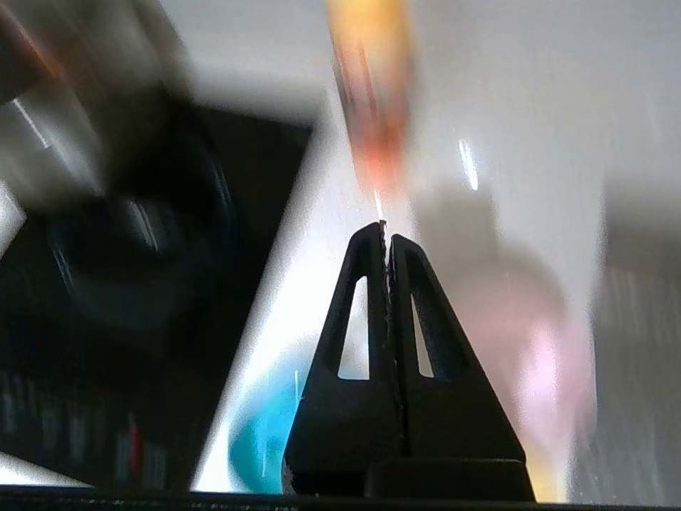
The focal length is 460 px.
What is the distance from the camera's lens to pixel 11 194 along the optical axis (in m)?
0.470

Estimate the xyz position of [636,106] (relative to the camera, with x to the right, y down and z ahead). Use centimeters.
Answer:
(30.3, -15.2, 47.3)

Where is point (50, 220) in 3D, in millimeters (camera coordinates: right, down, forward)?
(-303, -37, 477)

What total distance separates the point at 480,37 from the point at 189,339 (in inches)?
17.35

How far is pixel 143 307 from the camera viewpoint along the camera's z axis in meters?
0.440

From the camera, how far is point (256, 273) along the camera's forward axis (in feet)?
1.474

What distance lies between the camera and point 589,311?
1.344 ft

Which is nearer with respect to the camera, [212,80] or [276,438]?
[276,438]

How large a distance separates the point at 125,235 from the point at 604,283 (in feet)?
1.514

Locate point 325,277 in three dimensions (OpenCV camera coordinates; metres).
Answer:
(-0.015, 0.021, 0.445)

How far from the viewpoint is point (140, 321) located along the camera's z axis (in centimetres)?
43.5

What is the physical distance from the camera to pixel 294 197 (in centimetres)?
47.7

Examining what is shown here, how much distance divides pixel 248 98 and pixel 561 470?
0.476 metres

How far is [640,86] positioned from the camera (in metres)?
0.473

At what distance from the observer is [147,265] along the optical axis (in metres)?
0.455

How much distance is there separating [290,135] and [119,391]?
0.305 m

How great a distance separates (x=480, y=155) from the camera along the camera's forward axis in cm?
47.4

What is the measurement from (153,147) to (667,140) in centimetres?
53.2

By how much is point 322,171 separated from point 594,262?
27.7cm
